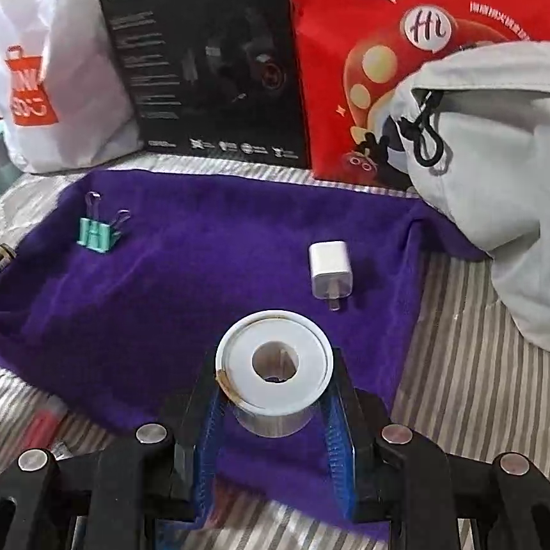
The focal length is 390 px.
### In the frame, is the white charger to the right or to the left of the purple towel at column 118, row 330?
Right.

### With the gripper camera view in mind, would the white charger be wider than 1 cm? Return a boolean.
True

